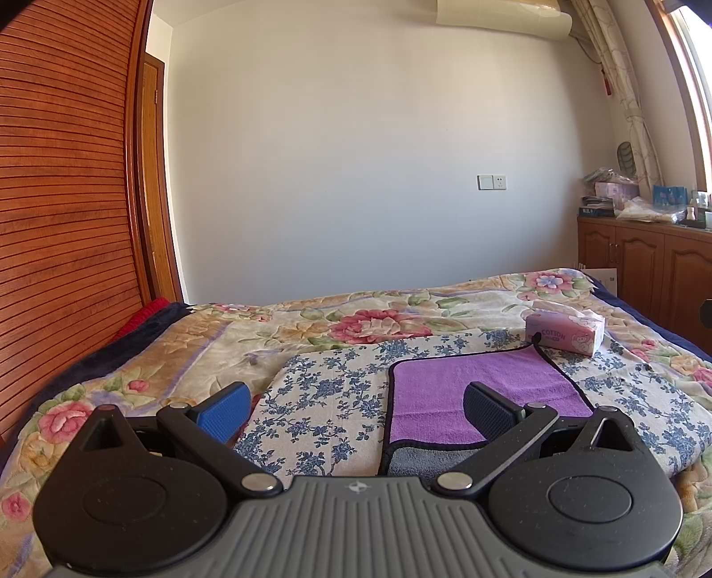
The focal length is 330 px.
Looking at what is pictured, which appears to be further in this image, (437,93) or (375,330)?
(437,93)

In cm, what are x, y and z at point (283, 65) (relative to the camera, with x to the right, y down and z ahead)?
(-44.3, -143.1, 152.8)

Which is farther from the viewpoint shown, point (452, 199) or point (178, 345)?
point (452, 199)

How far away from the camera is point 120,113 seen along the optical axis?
0.70 metres

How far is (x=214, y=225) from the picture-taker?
1.82 m

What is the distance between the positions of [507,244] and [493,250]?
103 mm

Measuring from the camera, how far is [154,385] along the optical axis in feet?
1.88

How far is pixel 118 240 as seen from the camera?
77.2 centimetres

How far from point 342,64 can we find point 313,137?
19.43 inches

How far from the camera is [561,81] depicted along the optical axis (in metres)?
1.45

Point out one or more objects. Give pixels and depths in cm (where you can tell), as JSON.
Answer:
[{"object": "floral bedspread", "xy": [365, 320], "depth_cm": 94.1}, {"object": "wooden wardrobe", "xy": [62, 222]}, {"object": "blue-flowered cloth", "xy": [329, 391], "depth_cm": 53.2}, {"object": "grey underside", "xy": [422, 460], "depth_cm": 31.8}, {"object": "pink tissue box", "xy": [564, 333], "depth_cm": 54.1}, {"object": "purple towel", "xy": [449, 387], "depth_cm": 49.2}]

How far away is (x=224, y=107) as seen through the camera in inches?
63.36

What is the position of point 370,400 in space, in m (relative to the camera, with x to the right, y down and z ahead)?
(0.018, 0.140, 0.489)

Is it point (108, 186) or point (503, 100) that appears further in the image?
point (503, 100)

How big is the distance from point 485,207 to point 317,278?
1.05 metres

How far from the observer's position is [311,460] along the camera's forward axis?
1.185ft

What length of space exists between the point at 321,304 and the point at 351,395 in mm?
611

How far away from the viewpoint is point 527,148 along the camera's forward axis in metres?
1.61
